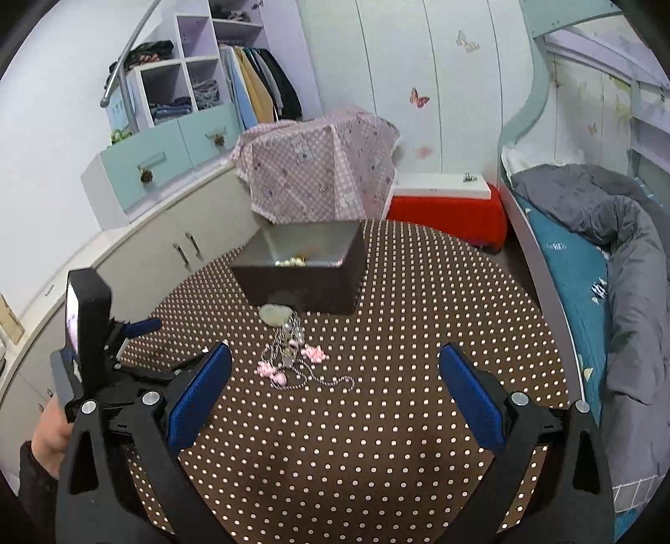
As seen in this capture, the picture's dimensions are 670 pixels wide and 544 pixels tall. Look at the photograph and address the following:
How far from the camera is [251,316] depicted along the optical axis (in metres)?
0.31

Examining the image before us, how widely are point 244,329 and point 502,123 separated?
1664 millimetres

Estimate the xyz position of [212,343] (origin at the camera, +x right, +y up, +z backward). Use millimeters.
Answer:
(-148, -86, -283)

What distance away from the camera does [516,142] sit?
1098 millimetres

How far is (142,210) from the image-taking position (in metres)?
0.73

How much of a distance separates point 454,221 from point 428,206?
0.543ft

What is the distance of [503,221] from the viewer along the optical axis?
1.16 meters

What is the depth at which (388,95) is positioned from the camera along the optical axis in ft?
4.13

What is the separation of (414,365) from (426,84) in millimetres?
1558

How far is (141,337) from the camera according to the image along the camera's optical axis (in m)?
0.31

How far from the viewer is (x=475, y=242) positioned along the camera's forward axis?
1319 mm

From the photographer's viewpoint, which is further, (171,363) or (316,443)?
(171,363)

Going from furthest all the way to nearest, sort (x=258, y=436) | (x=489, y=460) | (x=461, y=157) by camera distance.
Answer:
(x=461, y=157), (x=258, y=436), (x=489, y=460)

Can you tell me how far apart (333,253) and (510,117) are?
1.58 m

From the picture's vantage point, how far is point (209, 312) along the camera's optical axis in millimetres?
329

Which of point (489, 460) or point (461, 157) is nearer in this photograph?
point (489, 460)

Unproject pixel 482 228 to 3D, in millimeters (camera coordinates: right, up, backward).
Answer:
(814, 244, -1244)

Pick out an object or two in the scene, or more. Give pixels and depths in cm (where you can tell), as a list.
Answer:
- grey duvet [636,279]
- red-and-white box [444,205]: 125.6 cm
